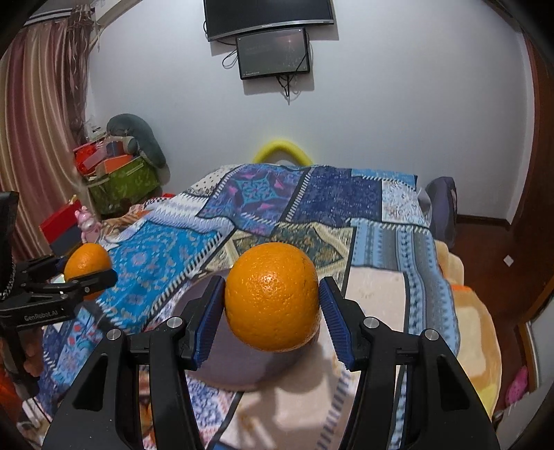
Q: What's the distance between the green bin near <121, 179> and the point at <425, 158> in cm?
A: 199.8cm
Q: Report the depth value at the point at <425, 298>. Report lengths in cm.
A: 23.3cm
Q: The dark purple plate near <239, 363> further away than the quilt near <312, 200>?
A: no
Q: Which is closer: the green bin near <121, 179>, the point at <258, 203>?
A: the point at <258, 203>
